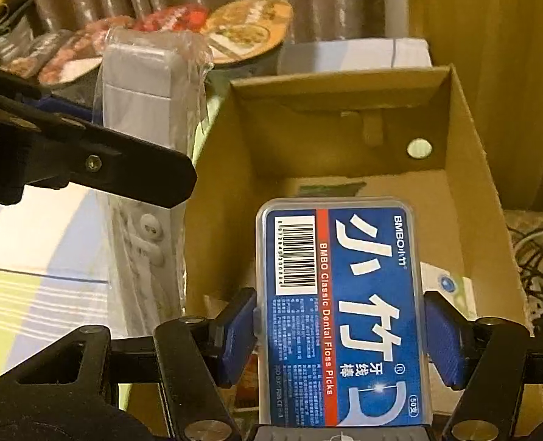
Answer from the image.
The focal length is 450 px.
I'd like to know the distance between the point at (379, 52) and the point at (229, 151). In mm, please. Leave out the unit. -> 348
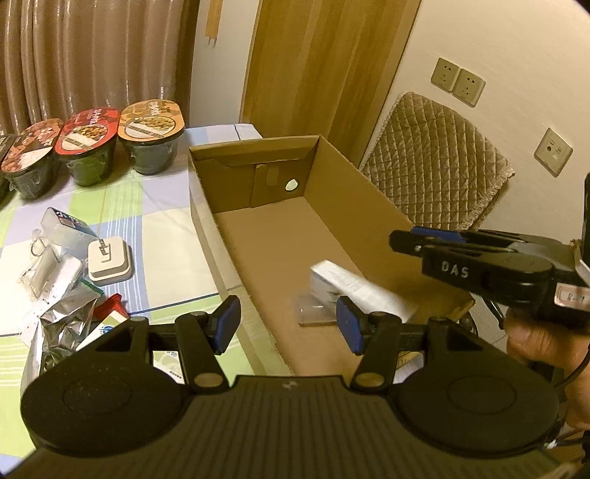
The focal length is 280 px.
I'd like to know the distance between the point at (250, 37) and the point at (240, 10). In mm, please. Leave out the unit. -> 140
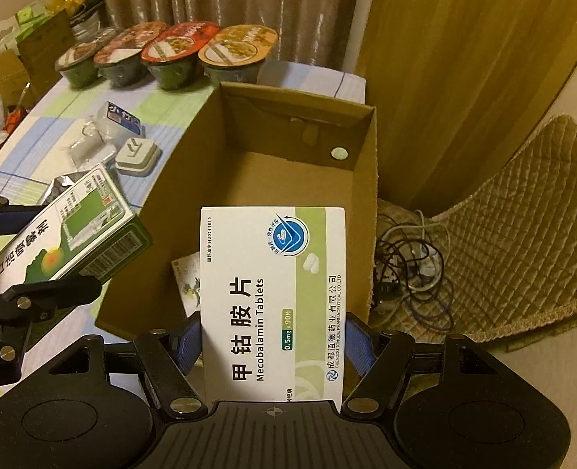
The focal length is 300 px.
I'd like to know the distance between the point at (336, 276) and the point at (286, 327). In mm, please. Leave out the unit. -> 27
